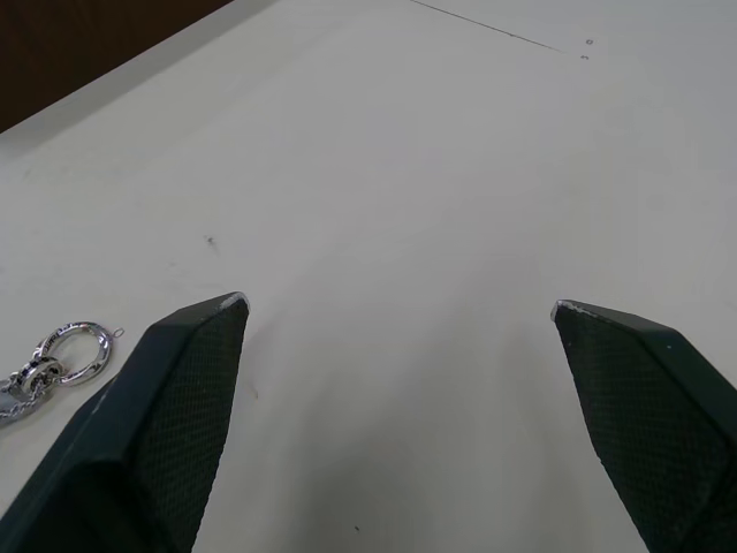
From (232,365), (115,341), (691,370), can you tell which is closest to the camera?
(691,370)

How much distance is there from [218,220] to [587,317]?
117 millimetres

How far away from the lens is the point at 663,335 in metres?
0.073

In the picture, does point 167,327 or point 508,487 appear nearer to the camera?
point 167,327

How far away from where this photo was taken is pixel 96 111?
0.188 m

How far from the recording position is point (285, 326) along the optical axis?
0.129m

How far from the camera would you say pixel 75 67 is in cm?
19.3

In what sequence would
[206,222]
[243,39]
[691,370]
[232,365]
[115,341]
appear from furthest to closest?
[243,39]
[206,222]
[115,341]
[232,365]
[691,370]

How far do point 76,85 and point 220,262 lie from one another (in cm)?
12.7

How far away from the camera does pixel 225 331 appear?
0.286 feet

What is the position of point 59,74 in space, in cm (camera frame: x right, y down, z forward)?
(-13.0, -8.6, 18.9)

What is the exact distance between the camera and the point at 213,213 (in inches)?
6.06

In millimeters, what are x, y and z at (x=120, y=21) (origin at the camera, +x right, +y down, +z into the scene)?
(-110, -114, 199)

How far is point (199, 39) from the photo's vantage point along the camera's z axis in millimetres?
217

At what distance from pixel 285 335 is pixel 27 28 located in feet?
0.539

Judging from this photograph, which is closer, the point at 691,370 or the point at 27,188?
the point at 691,370

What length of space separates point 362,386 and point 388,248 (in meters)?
0.046

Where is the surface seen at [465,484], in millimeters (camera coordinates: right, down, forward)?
(23, 48, 104)

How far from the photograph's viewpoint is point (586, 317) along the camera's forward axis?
3.49 inches

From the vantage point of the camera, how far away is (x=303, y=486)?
0.105 meters

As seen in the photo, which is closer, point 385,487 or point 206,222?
point 385,487

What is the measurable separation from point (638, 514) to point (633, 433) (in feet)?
0.043
